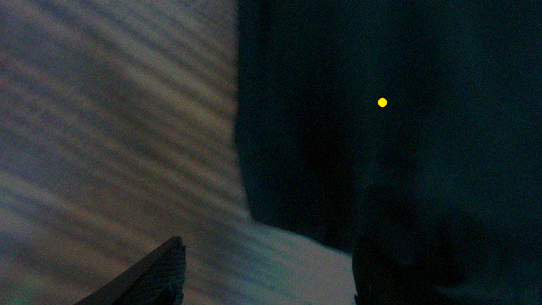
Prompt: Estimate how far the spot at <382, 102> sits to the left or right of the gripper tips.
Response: 1.8 inches to the right

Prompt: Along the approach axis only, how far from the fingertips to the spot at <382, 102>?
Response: 1.4 inches

